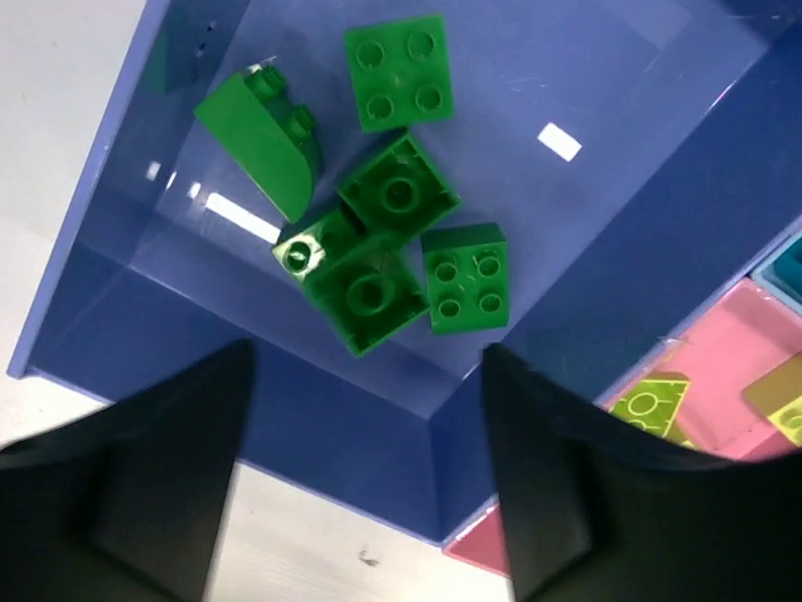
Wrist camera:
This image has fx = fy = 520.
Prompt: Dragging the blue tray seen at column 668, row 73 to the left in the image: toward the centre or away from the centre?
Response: Toward the centre

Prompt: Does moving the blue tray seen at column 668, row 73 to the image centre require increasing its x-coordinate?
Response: No

